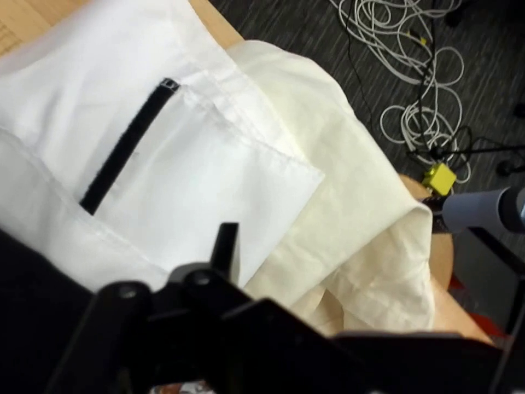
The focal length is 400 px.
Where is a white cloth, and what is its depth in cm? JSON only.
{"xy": [28, 119], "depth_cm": 26.3}
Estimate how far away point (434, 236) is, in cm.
87.6
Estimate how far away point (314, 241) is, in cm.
30.0
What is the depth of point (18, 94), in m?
0.267
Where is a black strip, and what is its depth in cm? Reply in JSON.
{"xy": [167, 88], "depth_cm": 24.4}
